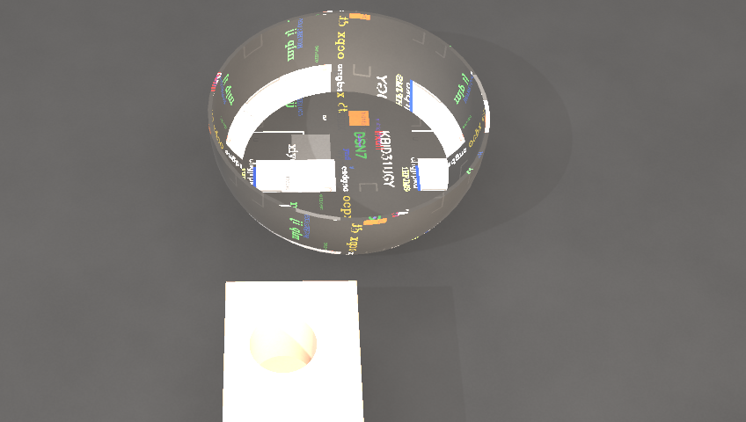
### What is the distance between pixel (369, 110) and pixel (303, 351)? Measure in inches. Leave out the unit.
5.5

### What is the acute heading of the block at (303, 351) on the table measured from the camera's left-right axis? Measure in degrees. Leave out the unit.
87

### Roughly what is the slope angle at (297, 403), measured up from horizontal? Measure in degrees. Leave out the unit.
0

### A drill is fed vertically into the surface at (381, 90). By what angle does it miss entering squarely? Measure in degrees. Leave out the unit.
54

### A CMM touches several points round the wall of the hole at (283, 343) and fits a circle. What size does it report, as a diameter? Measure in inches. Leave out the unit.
0.9

